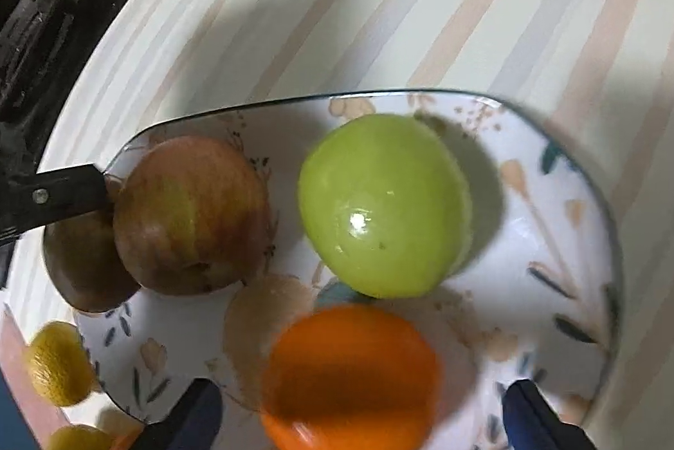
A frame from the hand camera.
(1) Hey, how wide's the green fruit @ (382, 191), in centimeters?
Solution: 5 centimeters.
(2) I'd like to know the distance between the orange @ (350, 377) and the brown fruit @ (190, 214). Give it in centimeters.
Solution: 8 centimeters.
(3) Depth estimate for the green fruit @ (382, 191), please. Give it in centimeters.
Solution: 11 centimeters.
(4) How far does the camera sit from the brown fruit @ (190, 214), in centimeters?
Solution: 13 centimeters.
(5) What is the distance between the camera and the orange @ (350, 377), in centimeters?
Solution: 11 centimeters.
